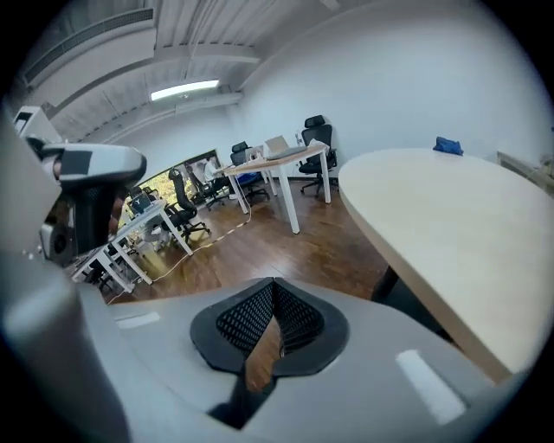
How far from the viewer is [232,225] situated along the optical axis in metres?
1.606

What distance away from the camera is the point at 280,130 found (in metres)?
1.960

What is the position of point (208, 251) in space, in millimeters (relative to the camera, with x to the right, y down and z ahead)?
(-735, 358, 1251)

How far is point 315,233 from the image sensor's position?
1046mm

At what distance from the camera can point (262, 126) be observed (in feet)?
7.086

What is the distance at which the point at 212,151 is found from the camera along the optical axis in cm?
262.7

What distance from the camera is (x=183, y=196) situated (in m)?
1.390

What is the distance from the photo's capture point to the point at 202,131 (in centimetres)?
233.0

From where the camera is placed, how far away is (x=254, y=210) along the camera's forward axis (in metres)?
1.777

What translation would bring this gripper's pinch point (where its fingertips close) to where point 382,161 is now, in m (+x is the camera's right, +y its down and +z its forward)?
(0.297, -0.209, 0.182)

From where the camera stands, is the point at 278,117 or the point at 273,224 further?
the point at 278,117

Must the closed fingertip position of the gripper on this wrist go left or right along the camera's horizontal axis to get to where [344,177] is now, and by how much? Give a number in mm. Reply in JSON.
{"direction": "right", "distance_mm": 146}

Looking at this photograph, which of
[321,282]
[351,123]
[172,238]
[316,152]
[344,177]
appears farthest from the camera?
[172,238]

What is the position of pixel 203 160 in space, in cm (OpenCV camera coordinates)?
(-168.1, -129.2, 258.2)

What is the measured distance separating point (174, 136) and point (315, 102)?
9.084 feet

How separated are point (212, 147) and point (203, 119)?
2.210 ft

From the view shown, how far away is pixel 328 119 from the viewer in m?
1.362

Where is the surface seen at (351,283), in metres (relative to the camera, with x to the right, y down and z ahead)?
(0.400, 0.362, 0.613)

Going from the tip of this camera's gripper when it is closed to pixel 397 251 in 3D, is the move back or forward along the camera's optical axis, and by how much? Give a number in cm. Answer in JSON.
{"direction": "back", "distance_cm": 2.1}

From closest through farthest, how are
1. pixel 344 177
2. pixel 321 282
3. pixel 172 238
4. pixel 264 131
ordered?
pixel 344 177 < pixel 321 282 < pixel 172 238 < pixel 264 131

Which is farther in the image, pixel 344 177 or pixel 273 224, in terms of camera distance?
pixel 273 224

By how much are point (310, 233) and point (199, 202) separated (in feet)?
8.419

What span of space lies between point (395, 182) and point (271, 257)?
2.973 feet

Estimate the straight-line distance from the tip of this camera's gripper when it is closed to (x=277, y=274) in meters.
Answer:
0.784

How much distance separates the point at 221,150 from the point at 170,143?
1.151 metres

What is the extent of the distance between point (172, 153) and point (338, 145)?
310.9cm

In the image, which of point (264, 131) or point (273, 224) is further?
point (264, 131)
